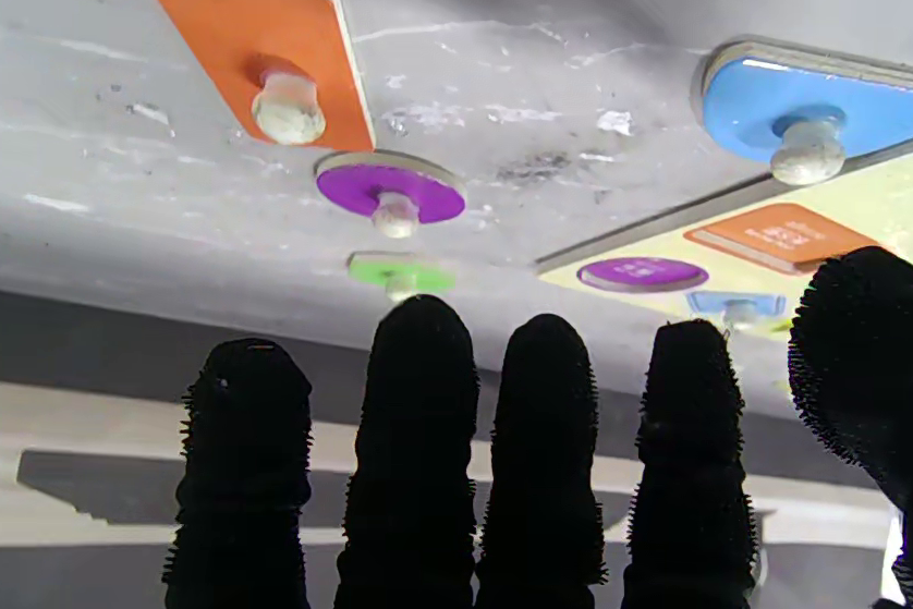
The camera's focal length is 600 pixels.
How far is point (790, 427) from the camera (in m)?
0.95
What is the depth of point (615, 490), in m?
0.71
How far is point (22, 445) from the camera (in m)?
0.37
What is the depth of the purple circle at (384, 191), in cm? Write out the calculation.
Actual span ~ 4.2 cm
Edges: (317, 183), (464, 201)
Span in pixels = sqrt((464 - 317)**2 + (201 - 183)**2) = 148 px
Distance from the camera = focal length * actual span / span in pixels = 600 * 4.2 / 148 = 17.0 cm
